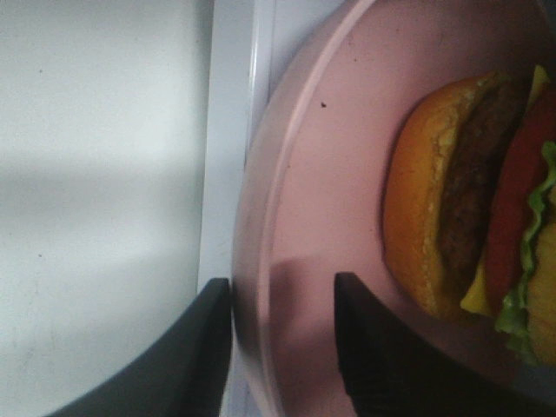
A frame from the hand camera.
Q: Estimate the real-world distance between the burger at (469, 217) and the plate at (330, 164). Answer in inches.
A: 2.1
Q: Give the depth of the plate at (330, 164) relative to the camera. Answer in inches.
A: 6.5
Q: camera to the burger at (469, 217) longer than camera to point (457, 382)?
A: yes
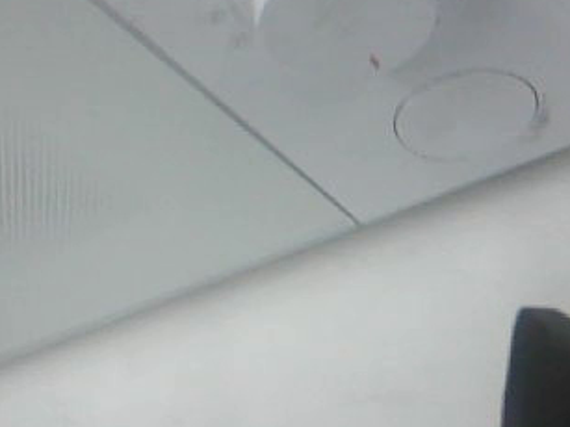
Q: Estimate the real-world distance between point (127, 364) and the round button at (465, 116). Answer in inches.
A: 5.8
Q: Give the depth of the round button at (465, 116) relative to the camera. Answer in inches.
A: 9.2
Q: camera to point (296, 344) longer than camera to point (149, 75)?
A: yes
